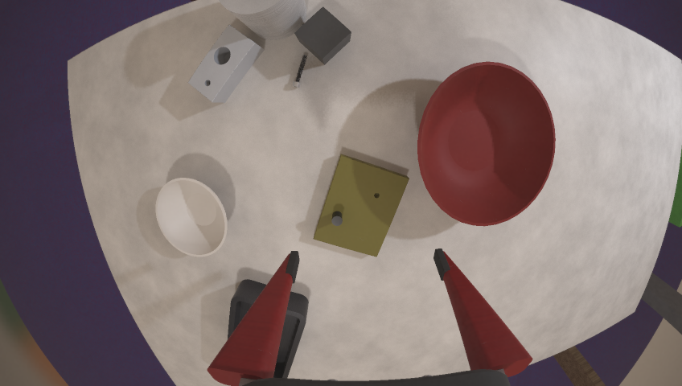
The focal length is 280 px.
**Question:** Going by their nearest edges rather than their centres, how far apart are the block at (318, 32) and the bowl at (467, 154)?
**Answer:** Roughly 3 in

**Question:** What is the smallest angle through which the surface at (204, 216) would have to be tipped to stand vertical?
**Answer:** Roughly 90°

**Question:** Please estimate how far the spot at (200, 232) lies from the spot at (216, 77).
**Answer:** Roughly 7 in

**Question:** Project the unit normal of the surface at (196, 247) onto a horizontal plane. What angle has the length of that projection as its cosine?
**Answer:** Roughly 33°

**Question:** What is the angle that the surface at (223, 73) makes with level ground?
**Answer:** Roughly 0°

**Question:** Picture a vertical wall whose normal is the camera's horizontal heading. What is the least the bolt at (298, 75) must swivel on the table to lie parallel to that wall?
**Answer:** Roughly 73°

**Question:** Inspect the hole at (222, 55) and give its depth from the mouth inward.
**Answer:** Roughly 1 in

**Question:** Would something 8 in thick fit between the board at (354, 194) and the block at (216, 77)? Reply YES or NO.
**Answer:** NO

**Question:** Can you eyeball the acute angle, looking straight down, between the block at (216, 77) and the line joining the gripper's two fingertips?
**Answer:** Roughly 49°

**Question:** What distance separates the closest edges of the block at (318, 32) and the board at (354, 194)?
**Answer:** Roughly 4 in

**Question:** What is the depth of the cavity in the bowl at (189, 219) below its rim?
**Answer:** Roughly 1 in

